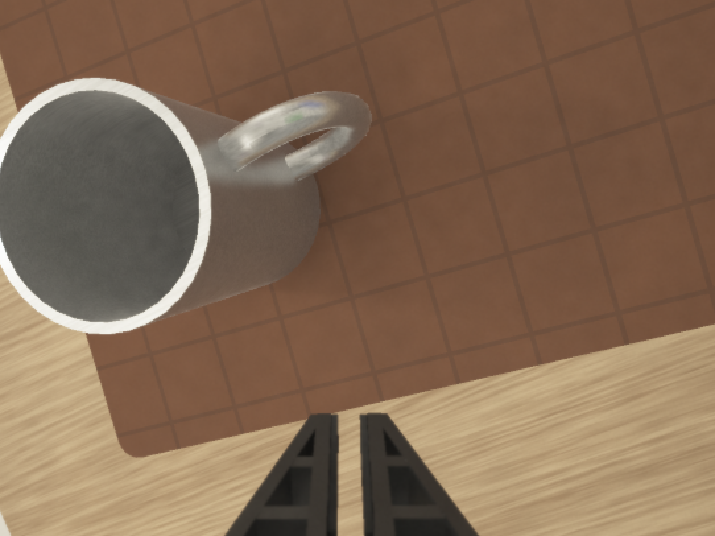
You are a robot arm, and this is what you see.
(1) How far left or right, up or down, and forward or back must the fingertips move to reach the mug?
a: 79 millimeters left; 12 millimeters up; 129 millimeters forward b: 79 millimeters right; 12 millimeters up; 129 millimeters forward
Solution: a
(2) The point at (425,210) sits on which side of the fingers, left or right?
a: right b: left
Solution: a
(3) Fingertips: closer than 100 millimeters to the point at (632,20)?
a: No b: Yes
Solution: a
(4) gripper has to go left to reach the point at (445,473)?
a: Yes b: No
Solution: b
